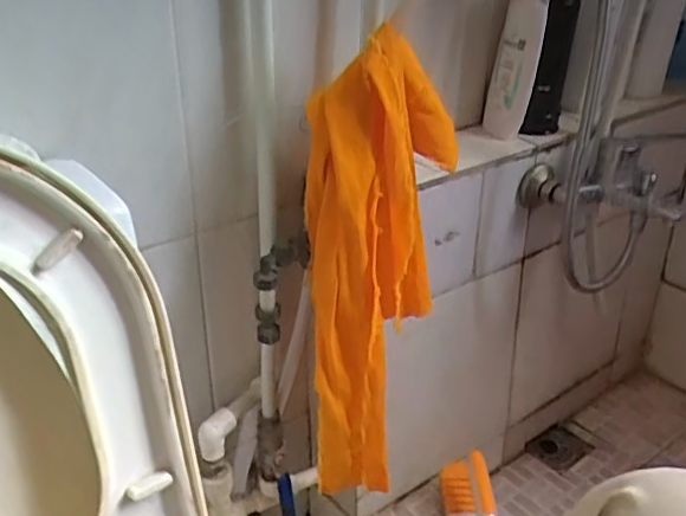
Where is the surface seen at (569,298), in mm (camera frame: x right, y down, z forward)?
(343, 62, 1028)

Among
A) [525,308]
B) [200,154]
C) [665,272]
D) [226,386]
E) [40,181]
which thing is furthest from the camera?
[665,272]

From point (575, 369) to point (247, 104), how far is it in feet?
2.445

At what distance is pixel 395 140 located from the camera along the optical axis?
2.082 feet

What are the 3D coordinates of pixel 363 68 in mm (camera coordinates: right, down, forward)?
(18, -169, 605)

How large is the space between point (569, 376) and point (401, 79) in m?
0.696

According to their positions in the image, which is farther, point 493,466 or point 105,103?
point 493,466

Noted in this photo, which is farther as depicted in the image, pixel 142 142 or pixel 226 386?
pixel 226 386

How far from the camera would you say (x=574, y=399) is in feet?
3.710

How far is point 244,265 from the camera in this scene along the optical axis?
2.414ft

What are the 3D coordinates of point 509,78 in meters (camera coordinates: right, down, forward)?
(0.211, -0.227, 0.860)

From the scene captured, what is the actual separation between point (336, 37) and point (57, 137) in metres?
0.337

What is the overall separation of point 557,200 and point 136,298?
0.555 m

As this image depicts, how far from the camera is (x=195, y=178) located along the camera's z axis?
2.188 ft

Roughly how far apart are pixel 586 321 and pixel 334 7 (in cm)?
65.5

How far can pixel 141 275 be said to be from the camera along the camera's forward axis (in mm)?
464

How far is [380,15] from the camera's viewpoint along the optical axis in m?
0.675

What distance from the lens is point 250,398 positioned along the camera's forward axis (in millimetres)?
790

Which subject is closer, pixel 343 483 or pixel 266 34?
pixel 266 34

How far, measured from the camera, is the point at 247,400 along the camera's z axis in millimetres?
791

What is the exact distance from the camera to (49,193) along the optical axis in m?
0.421

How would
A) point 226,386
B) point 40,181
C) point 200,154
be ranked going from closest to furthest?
point 40,181, point 200,154, point 226,386

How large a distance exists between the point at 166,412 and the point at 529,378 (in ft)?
2.305
